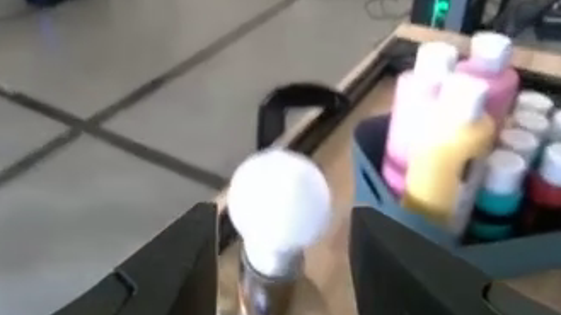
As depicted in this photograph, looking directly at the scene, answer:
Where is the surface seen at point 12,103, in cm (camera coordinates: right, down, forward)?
(-115.6, -23.5, 229.1)

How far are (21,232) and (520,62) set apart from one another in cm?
148.1

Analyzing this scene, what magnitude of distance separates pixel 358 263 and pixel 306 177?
0.692 ft

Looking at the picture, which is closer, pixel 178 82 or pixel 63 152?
pixel 63 152

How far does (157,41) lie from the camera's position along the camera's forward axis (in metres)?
2.86

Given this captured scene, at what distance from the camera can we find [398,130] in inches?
16.77

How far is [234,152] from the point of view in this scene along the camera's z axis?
2.06 m

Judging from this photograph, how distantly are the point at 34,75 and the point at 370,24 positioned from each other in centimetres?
179.6

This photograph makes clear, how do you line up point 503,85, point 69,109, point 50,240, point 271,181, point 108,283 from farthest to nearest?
1. point 69,109
2. point 50,240
3. point 503,85
4. point 271,181
5. point 108,283

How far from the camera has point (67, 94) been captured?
2.38 m

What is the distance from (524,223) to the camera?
0.45 metres

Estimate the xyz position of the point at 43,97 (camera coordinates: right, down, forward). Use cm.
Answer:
(-104.1, -26.2, 234.3)

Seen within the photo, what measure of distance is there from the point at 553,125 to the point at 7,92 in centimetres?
239.4

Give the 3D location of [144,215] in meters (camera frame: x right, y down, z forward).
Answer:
(-0.440, 0.186, 1.752)

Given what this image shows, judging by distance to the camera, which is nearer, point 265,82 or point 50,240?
point 50,240

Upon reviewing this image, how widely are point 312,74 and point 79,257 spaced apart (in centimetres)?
143.7

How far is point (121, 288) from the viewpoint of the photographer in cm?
7.0

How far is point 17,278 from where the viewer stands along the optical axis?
4.930ft

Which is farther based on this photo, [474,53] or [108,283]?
[474,53]

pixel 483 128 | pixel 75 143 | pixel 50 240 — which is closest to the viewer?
pixel 483 128

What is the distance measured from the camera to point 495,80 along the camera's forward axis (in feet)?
1.40

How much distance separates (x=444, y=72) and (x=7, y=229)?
1.62 meters

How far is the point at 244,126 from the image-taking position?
2.21 m
